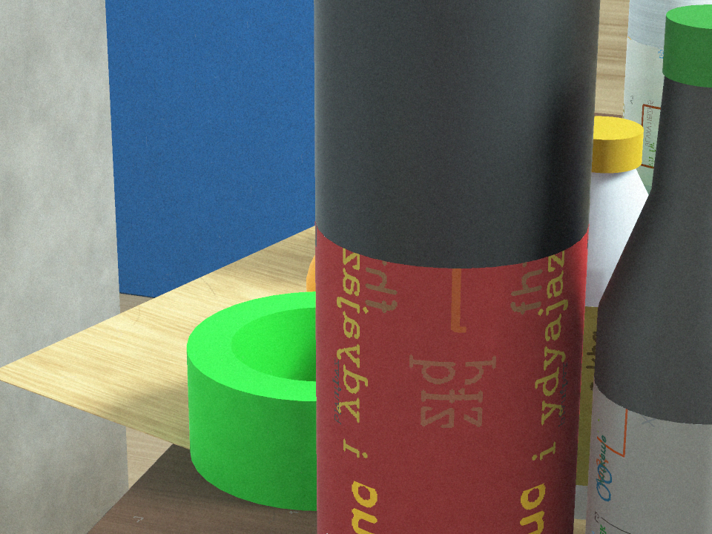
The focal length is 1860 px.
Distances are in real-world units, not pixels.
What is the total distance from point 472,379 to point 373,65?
102 millimetres

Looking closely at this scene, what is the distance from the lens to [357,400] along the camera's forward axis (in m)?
0.587

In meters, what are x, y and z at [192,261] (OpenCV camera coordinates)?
(-0.261, -0.009, 2.963)

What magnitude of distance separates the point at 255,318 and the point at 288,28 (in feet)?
6.595

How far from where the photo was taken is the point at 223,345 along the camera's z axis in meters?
0.767

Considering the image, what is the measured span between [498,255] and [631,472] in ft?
0.256

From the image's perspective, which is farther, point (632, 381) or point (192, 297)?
point (192, 297)

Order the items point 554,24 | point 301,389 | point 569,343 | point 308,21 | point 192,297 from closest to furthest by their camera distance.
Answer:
point 554,24 < point 569,343 < point 301,389 < point 192,297 < point 308,21

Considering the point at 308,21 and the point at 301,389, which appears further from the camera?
the point at 308,21

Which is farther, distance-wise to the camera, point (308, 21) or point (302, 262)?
point (308, 21)

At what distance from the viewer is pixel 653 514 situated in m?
0.565

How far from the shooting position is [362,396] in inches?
23.04

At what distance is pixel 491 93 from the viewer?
1.767 ft

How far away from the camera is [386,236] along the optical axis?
1.838ft

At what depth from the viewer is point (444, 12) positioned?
0.530 meters

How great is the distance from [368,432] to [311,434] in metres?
0.137

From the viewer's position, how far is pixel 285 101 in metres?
2.810

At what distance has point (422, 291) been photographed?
562 millimetres

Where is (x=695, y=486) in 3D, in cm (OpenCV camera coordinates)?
(10.2, 6.6, 55.8)

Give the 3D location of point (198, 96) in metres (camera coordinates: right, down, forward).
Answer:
(-0.243, -0.263, 2.856)

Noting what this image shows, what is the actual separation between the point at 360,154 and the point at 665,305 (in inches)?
3.97

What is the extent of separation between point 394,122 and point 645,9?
0.439 m

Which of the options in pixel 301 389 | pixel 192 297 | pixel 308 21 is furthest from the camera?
pixel 308 21
